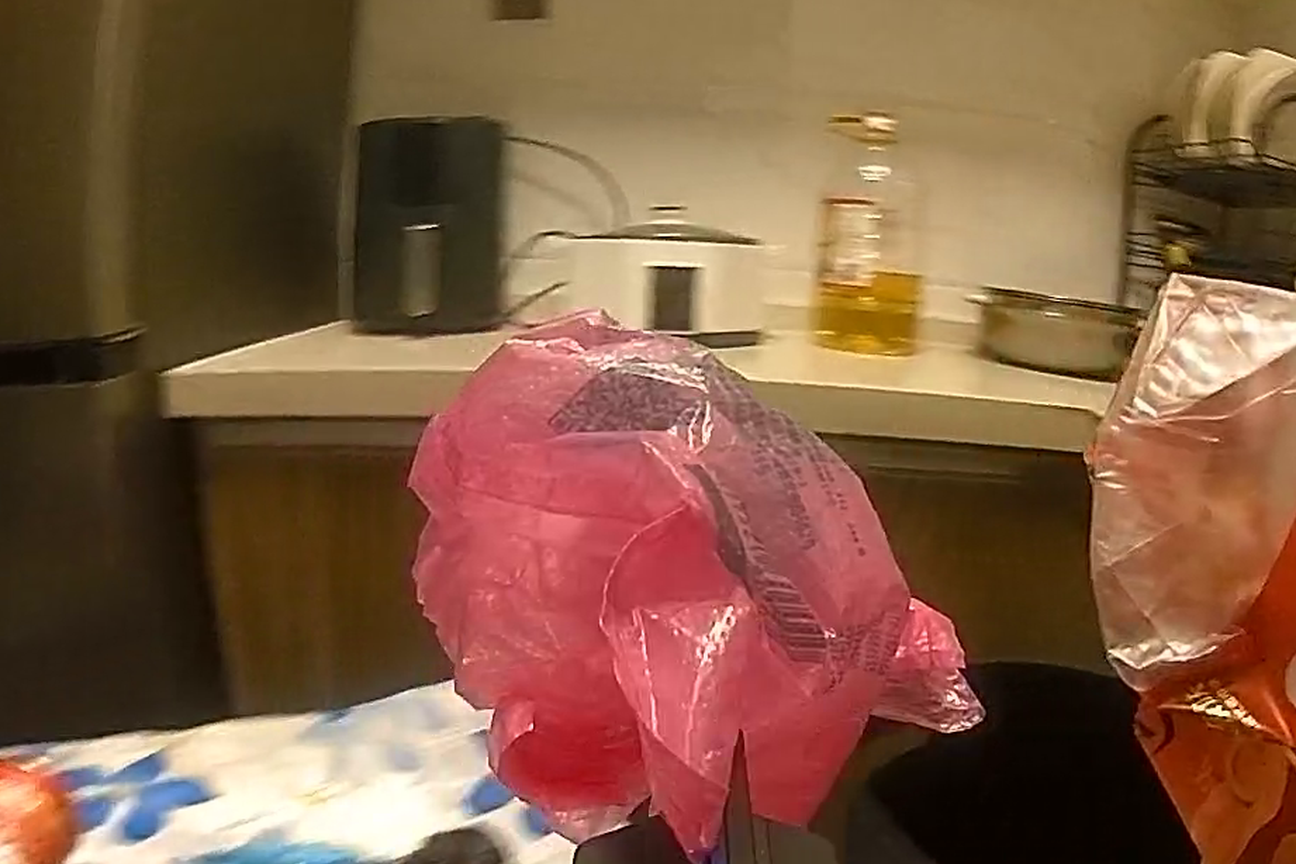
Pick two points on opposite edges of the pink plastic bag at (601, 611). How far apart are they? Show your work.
Actual size ≈ 6.6 cm
Edge pixels: (462, 692), (849, 470)
Size in the image = √((849 − 462)² + (692 − 470)²) = 446 px
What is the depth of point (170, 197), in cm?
74.7
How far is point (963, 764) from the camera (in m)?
0.468
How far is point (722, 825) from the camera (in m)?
0.097
